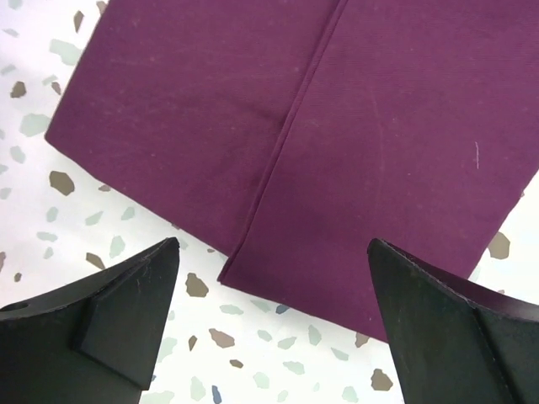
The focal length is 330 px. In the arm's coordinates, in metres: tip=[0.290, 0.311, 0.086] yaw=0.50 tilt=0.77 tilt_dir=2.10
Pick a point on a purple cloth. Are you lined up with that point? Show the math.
Purple cloth: at (384, 114)
Where the gripper would land if lowered straight down: (276, 230)
Gap right in the image ~ 0.061 m
Gap up in the image ~ 0.066 m
Image right, in the arm's axes = (cos(yaw), sin(yaw)) = (cos(0.50), sin(0.50)) = (0.878, 0.479)
Image up, in the arm's axes = (-sin(yaw), cos(yaw)) = (-0.479, 0.878)
Move = gap right * image right + gap up * image up = 0.061 * (0.878, 0.479) + 0.066 * (-0.479, 0.878) = (0.022, 0.087) m
Goal = tip + move = (0.290, 0.311) + (0.022, 0.087) = (0.312, 0.398) m
Distance to move = sqrt(0.022**2 + 0.087**2) = 0.090 m
Lined up (within 0.02 m)? 0.090 >= 0.02, so no
